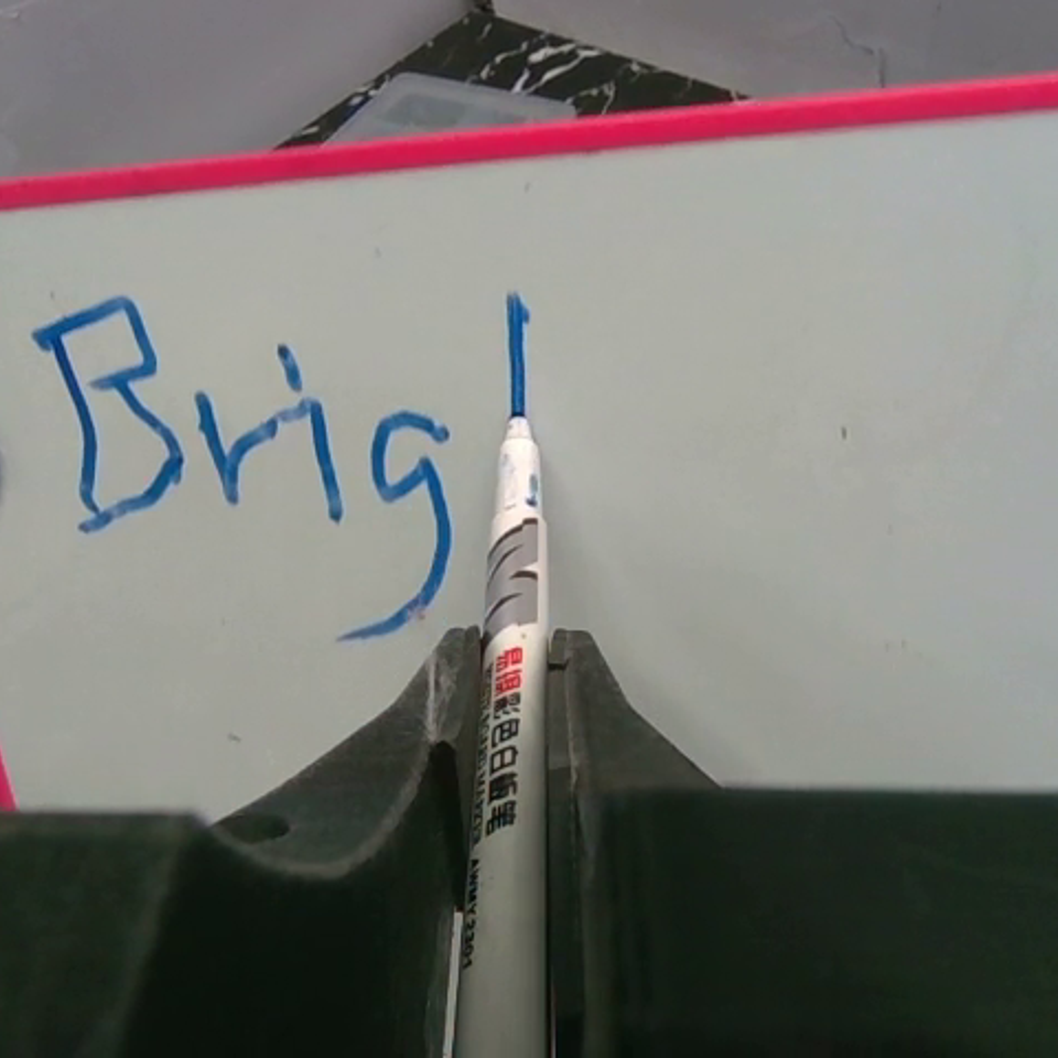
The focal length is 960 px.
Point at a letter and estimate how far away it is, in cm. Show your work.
Pixel: (115, 384)
Edges: (87, 309), (136, 510)
Span in the image = √((136 - 87)² + (510 - 309)²) = 207 px
Physical span ≈ 4.2 cm
Depth = focal length · physical span / span in the image = 960 · 4.2 / 207 = 19.5 cm
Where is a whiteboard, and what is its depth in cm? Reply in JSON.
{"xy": [1017, 362], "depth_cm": 16.9}
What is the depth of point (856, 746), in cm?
19.8
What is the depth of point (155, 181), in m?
0.179
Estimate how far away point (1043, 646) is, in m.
0.184
